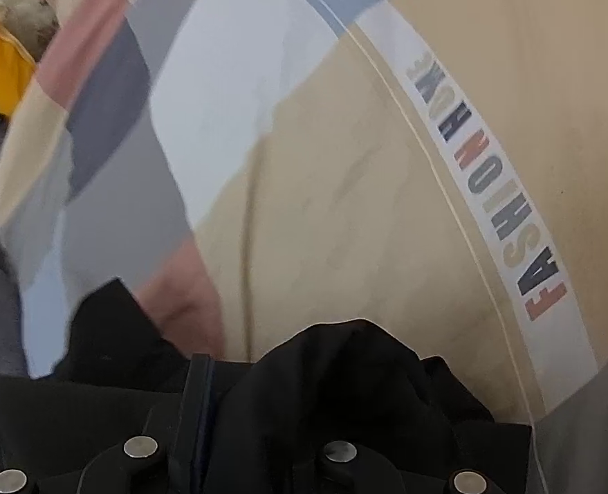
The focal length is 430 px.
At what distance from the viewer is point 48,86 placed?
488 mm

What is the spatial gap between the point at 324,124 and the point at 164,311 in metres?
0.186

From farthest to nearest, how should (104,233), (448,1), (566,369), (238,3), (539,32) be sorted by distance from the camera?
(104,233)
(238,3)
(448,1)
(539,32)
(566,369)

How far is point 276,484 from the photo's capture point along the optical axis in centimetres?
7.5

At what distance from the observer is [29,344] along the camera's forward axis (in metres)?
0.489

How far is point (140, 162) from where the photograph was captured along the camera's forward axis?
1.210ft

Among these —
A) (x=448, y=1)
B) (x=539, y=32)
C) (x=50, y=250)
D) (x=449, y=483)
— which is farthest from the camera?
(x=50, y=250)

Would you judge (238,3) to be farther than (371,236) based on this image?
Yes

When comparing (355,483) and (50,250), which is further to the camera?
(50,250)

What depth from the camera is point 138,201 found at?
35.9cm

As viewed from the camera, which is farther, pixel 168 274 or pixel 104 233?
pixel 104 233

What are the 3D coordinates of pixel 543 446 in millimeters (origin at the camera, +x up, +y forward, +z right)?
(-76, 135, 98)

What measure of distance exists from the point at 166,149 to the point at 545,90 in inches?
11.55

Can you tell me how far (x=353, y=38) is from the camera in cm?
23.8

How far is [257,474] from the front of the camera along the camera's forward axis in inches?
2.92

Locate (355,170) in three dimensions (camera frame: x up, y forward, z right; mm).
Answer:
(41, 228, 28)

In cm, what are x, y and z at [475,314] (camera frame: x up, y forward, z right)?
(-2.8, 17.1, 7.5)

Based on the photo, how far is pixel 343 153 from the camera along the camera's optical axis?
9.21 inches

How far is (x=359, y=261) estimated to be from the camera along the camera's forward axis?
0.708ft

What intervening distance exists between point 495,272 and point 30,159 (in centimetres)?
63.2

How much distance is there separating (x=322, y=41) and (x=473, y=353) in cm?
20.2

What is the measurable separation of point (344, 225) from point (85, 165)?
366 millimetres

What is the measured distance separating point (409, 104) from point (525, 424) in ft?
0.537
